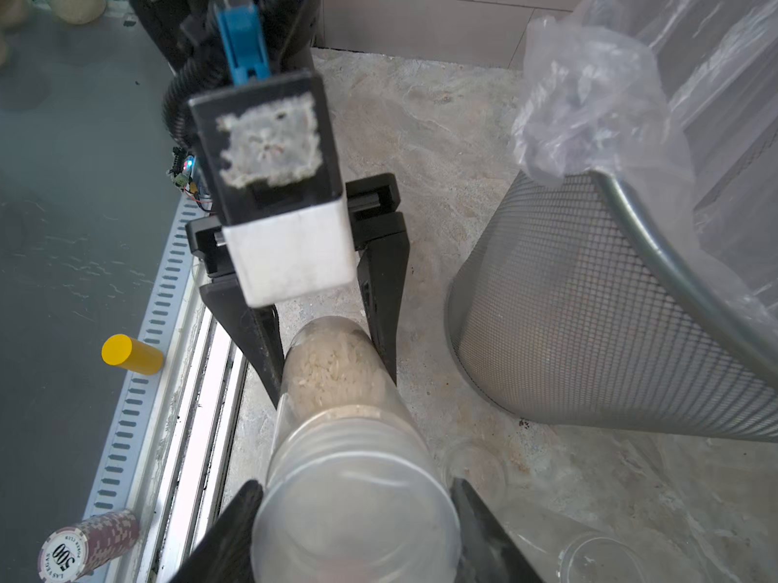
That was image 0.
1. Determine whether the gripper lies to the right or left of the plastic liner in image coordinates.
left
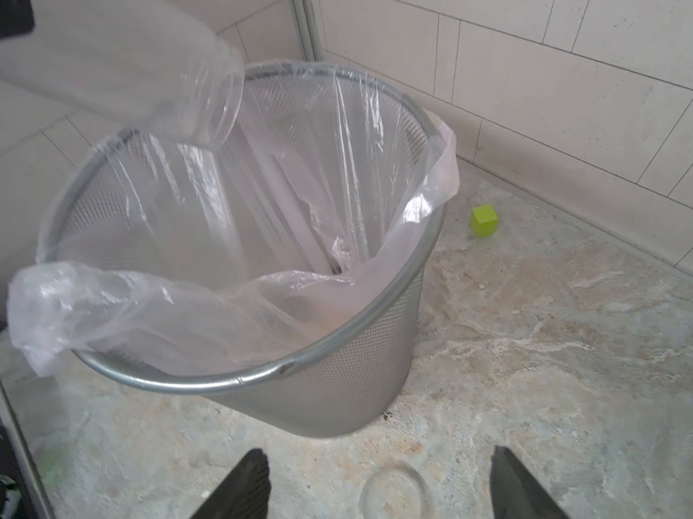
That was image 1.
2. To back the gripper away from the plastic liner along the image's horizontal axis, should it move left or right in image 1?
right
